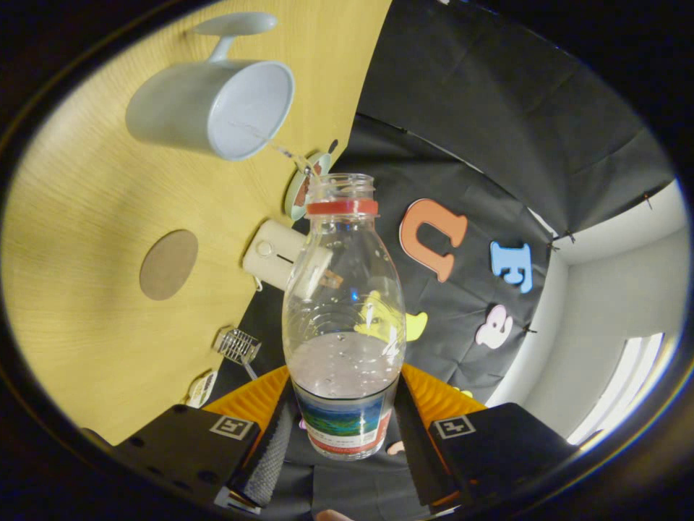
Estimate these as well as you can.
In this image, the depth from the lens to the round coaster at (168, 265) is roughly 235 mm.
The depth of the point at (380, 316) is 98 mm.
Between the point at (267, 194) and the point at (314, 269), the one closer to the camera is the point at (314, 269).
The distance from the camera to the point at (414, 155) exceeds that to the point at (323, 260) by 852 mm.
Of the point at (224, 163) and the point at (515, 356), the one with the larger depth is the point at (515, 356).
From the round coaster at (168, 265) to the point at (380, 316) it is 274 mm.
